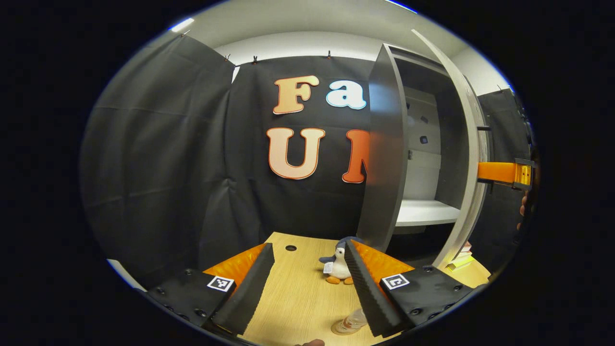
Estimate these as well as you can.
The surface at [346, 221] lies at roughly 81 centimeters from the camera.
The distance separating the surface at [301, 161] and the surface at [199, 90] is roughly 74 centimeters.
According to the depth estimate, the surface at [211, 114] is 67 centimeters from the camera.
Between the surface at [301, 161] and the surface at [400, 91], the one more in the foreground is the surface at [400, 91].
